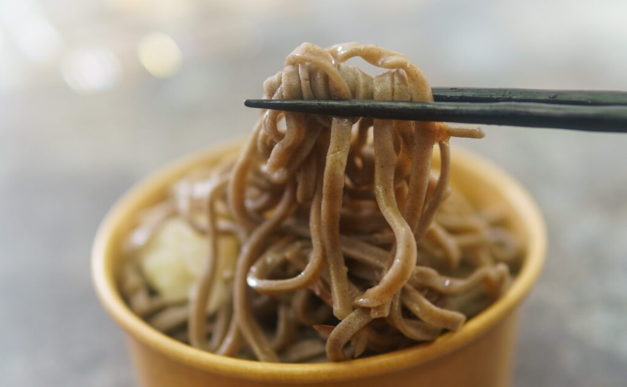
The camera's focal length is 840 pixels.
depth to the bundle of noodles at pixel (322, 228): 25 centimeters.
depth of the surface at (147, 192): 34 centimeters.
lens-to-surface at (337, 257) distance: 25 centimeters.
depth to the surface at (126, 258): 31 centimeters.
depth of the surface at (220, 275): 29 centimeters.
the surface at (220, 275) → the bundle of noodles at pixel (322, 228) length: 6 centimeters.
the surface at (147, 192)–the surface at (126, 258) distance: 3 centimeters.
